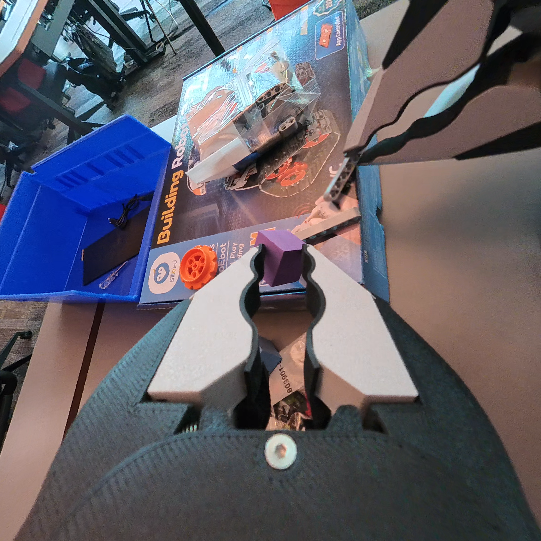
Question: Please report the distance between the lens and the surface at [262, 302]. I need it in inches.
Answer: The depth is 7.9 in.

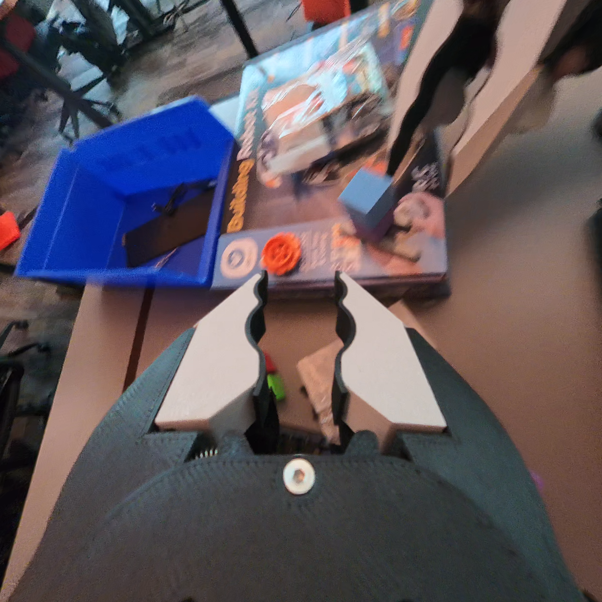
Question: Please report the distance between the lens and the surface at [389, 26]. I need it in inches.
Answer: The depth is 10.3 in.

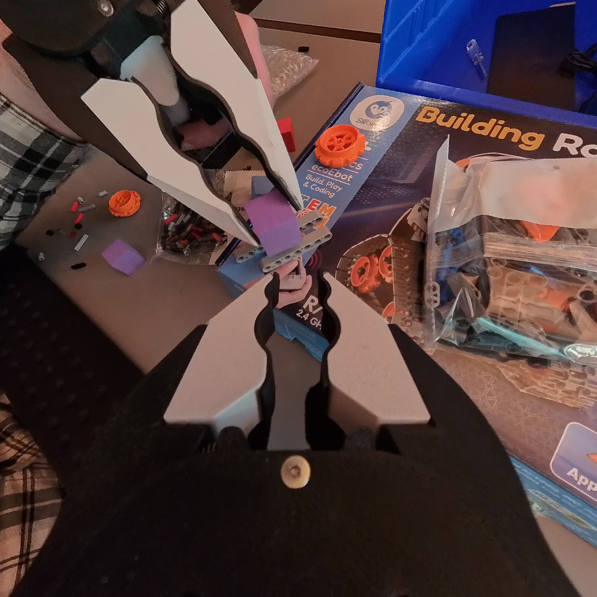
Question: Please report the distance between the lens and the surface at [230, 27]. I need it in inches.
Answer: The depth is 4.6 in.

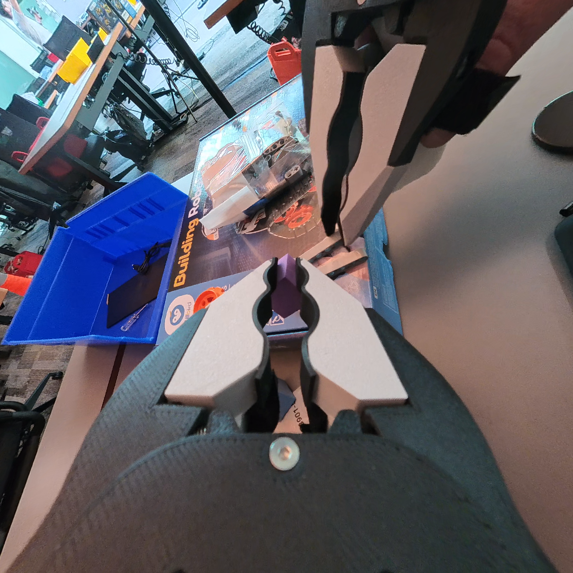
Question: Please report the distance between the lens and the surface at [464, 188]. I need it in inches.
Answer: The depth is 8.2 in.

